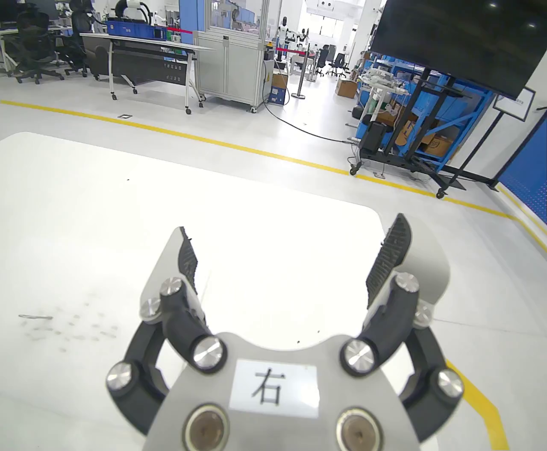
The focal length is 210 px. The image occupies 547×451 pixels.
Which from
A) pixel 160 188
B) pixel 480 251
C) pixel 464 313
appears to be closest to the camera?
pixel 160 188

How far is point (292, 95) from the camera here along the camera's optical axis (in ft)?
14.19

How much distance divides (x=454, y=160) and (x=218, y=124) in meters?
3.06

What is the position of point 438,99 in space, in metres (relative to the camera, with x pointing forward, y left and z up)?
(1.983, -1.658, 1.188)

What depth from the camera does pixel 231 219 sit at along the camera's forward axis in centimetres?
41.4

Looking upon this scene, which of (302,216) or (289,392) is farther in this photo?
(302,216)

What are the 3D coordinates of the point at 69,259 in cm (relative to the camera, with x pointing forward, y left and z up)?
(29.5, 32.2, -6.7)

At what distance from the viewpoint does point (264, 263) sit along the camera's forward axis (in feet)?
1.15

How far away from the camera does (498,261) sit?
1434 mm

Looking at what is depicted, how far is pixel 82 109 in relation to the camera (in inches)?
96.69

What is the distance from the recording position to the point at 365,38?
4898 millimetres

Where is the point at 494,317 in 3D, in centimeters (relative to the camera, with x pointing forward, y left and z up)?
(109.2, -127.7, -59.2)

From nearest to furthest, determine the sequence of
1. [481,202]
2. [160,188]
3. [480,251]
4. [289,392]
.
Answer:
[289,392]
[160,188]
[480,251]
[481,202]

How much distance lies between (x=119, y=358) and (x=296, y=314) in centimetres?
22.8

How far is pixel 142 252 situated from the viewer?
1.074ft

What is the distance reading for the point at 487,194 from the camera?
2.22 meters

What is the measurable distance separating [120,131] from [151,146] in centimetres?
53.9

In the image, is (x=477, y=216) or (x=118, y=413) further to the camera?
(x=477, y=216)

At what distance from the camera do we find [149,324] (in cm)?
7.7

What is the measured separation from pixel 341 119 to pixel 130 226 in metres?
3.96

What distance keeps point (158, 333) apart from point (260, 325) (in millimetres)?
227

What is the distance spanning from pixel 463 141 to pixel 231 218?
3.13 meters
